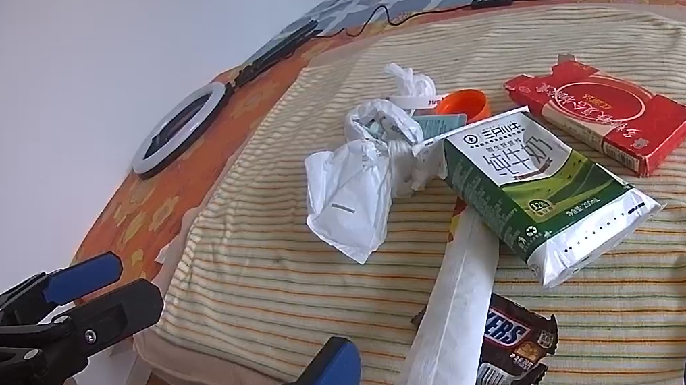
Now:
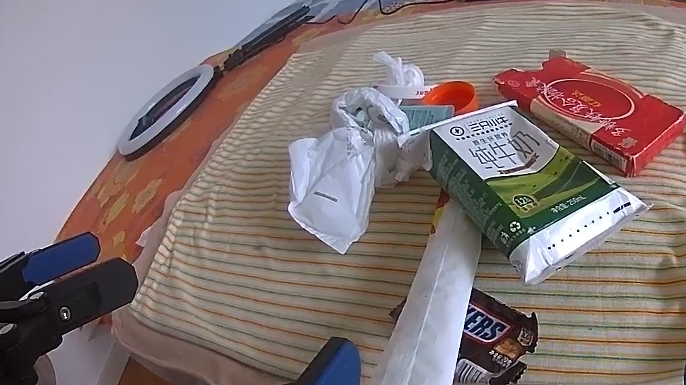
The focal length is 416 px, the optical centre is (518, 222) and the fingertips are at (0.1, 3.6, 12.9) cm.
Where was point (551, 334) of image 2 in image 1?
[570, 336]
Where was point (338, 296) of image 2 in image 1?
[359, 306]
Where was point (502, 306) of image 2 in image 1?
[521, 310]
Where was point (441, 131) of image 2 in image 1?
[454, 139]
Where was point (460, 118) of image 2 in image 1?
[473, 126]
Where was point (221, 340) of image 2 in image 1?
[243, 353]
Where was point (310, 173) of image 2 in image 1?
[327, 186]
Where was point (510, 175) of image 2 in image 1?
[525, 180]
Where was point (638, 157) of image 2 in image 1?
[650, 157]
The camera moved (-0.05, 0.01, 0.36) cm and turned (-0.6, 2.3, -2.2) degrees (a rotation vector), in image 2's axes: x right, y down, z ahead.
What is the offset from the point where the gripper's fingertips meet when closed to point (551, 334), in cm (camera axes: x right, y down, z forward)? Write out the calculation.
Match in image 1: (570, 336)
Lens distortion: small
Without the rotation = (570, 336) rotated by (0.6, -2.3, 2.2) degrees = (549, 332)
Shift in x = 549 - 551 = -2 px, too small to triangulate
Estimated depth: about 21.9 cm
Right of the camera: about 1.8 cm
Down from the camera: about 6.1 cm
From the fingertips = (right, down, depth) - fingertips = (1.8, 6.1, 21.9) - (0.1, 3.6, 12.9) = (1.7, 2.5, 9.0) cm
Between the fingers? no
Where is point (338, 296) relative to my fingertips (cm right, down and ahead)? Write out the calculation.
Match in image 1: (359, 306)
Lens distortion: too large to triangulate
Estimated depth: about 24.9 cm
Right of the camera: about -11.6 cm
Down from the camera: about 4.8 cm
From the fingertips = (right, down, depth) - fingertips = (-11.6, 4.8, 24.9) - (0.1, 3.6, 12.9) = (-11.7, 1.2, 12.0) cm
Between the fingers? no
